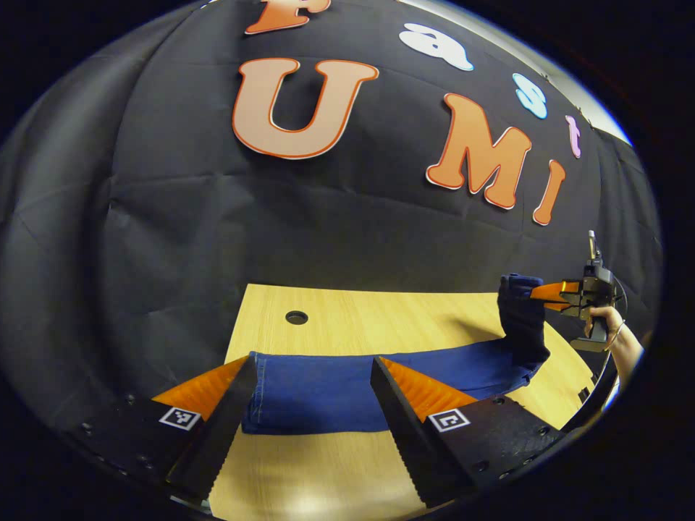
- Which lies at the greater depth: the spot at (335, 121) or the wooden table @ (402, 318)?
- The wooden table @ (402, 318), I'd say.
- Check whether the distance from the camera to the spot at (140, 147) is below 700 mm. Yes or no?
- yes
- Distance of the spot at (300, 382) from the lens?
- That's 329 mm.
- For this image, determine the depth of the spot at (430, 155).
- Maybe 497 mm.
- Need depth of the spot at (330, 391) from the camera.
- Its depth is about 322 mm.
